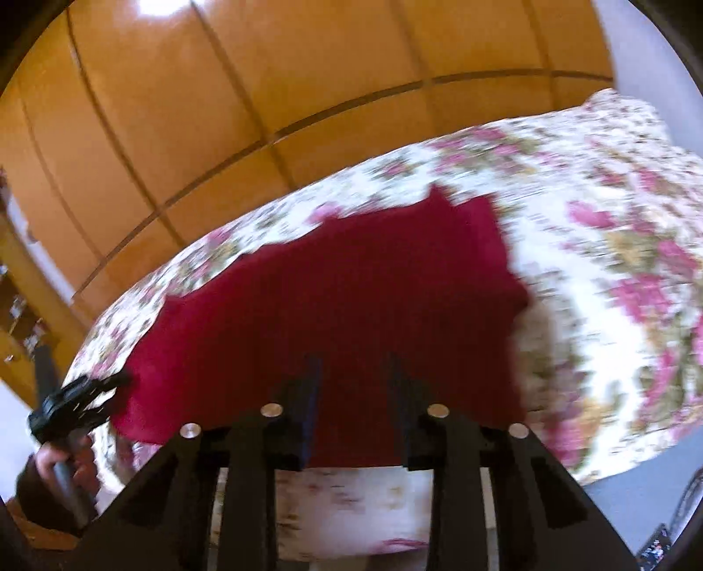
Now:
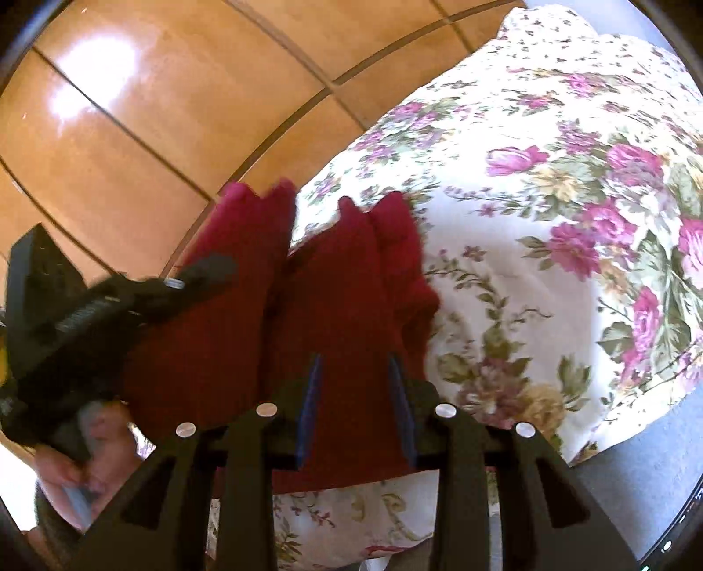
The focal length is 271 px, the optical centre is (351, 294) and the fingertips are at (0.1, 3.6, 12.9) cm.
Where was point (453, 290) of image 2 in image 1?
[539, 298]
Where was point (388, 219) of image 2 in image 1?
[475, 220]
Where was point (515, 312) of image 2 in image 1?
[587, 333]
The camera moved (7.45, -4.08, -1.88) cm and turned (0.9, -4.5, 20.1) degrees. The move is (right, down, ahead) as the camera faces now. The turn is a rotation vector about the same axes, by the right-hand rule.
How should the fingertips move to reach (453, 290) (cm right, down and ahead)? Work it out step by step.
Match in image 1: (539, 298)
Lens distortion: too large to triangulate
Estimated depth: about 17.3 cm
Right of the camera: about 6.9 cm
Down from the camera: about -0.3 cm
Offset = (right, down, depth) - fingertips = (6.9, -0.3, 17.3) - (0.1, 3.6, 12.9) = (6.8, -3.9, 4.4) cm
Would the fingertips close on that exact spot? no
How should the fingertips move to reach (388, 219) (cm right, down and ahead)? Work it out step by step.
Match in image 1: (475, 220)
Lens distortion: too large to triangulate
Estimated depth: about 23.2 cm
Right of the camera: about 3.3 cm
Down from the camera: about -6.6 cm
Offset = (right, down, depth) - fingertips = (3.3, -6.6, 23.2) - (0.1, 3.6, 12.9) = (3.2, -10.2, 10.3) cm
Would the fingertips close on that exact spot? no
